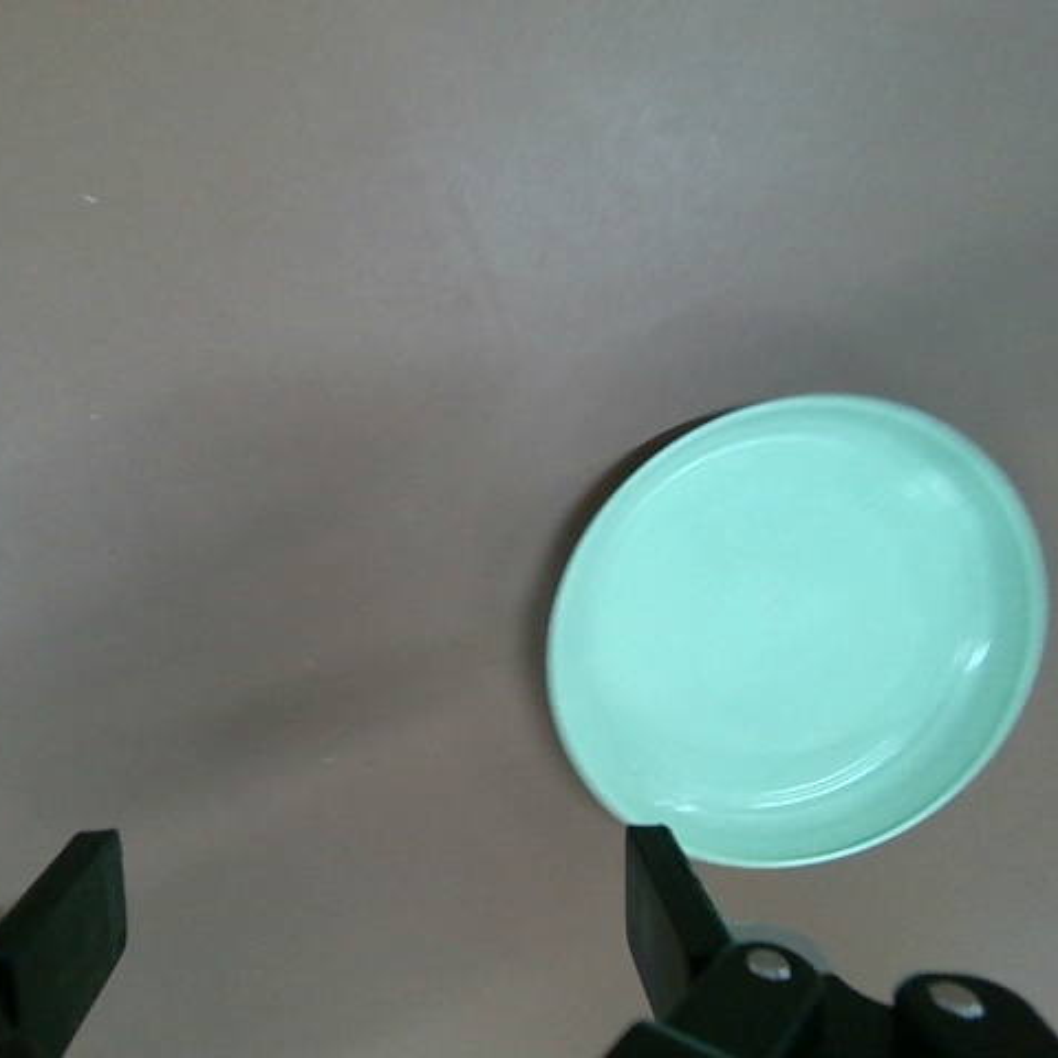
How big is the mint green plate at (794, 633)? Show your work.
Actual span: about 20.0 cm
Opposite edges: (565, 746), (1027, 516)
Span in the image = sqrt((1027 - 565)^2 + (746 - 516)^2) = 516 px
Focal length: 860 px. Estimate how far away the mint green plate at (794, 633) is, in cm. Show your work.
Distance from the camera = focal length * actual span / span in the image = 860 * 20.0 / 516 = 33.3 cm
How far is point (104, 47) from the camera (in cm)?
30.5
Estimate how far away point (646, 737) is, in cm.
36.5
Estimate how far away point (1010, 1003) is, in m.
0.09
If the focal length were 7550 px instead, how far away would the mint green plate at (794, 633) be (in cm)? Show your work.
Distance from the camera = focal length * actual span / span in the image = 7550 * 20.0 / 516 = 292.6 cm
